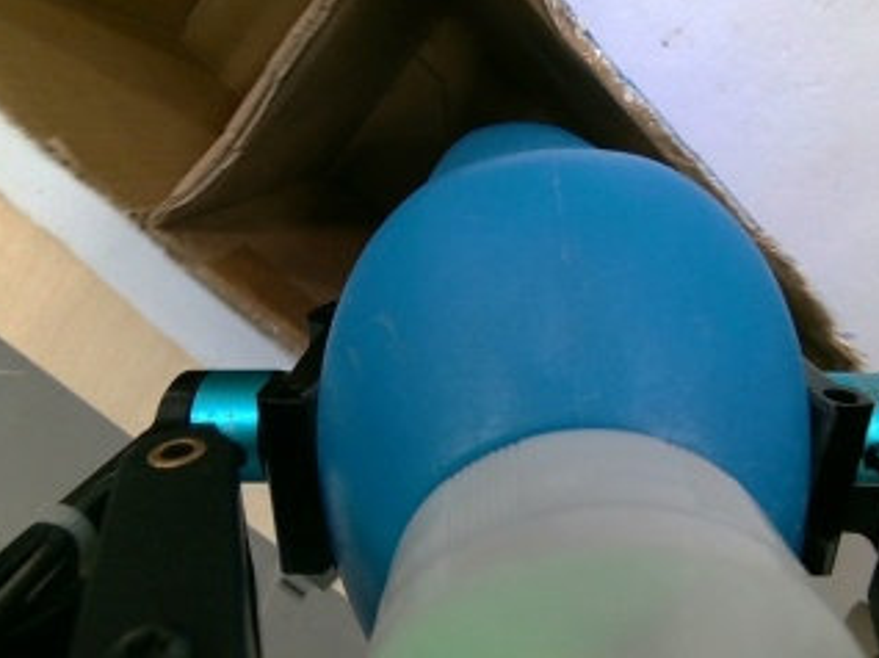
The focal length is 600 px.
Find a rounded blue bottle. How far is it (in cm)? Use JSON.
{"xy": [562, 305], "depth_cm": 7.1}
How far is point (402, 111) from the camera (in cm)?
28.2
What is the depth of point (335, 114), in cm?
21.5
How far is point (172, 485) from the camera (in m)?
0.067
